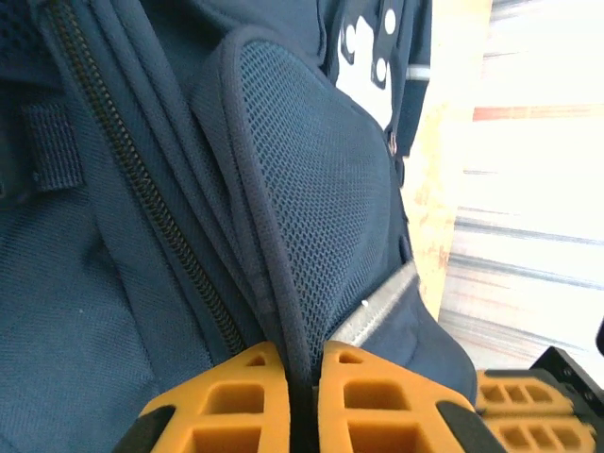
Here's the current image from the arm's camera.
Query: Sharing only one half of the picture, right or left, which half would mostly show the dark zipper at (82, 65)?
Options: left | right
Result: left
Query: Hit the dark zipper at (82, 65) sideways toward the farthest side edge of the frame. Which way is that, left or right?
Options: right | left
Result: right
